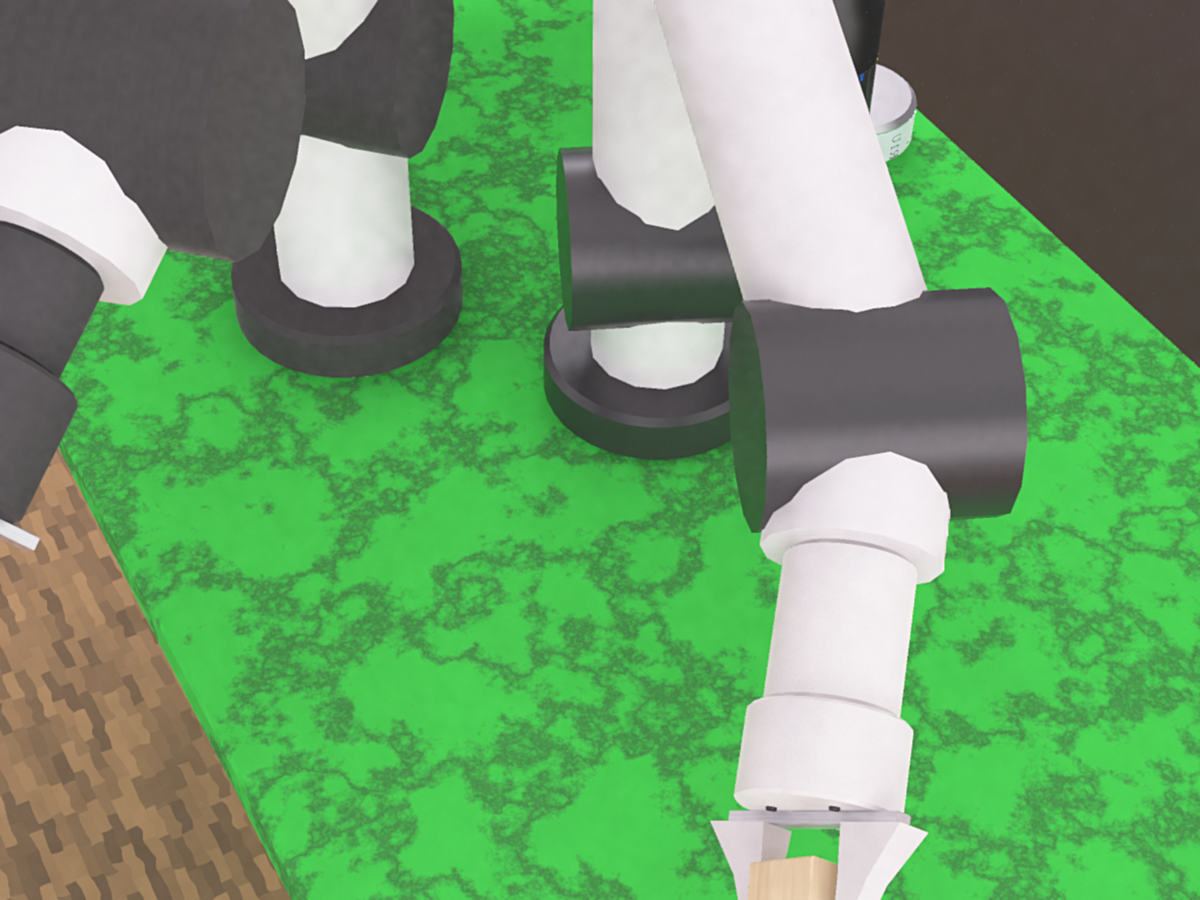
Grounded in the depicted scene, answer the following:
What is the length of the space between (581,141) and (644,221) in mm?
322

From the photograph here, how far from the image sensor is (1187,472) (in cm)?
120.4

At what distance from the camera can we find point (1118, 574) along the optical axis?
45.16 inches

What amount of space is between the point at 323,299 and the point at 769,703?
0.502 m

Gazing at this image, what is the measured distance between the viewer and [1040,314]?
129.9cm

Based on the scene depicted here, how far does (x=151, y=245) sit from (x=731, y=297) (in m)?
0.420

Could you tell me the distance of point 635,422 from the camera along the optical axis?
117.9cm

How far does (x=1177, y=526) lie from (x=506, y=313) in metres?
0.431

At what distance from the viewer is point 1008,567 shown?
3.771 ft

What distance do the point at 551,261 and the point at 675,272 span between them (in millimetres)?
222

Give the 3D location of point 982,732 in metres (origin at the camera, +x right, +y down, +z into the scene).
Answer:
(0.201, 0.149, 1.069)

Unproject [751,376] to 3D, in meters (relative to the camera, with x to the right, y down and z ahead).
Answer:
(0.066, -0.032, 0.884)

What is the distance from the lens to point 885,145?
54.66 inches

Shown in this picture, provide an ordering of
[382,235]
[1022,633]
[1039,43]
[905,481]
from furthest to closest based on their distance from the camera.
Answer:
1. [1039,43]
2. [382,235]
3. [1022,633]
4. [905,481]

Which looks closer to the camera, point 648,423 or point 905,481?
point 905,481

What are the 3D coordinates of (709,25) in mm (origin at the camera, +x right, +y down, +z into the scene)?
(50, -193, 924)

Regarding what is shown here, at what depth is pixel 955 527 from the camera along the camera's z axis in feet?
3.838

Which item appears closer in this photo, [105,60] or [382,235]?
[105,60]

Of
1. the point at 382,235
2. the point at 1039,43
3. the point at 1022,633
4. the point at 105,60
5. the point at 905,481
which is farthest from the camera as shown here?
the point at 1039,43

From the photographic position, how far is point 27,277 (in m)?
0.772

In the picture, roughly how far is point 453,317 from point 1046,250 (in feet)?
1.303

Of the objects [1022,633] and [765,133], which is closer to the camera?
[765,133]

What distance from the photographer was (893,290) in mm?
887
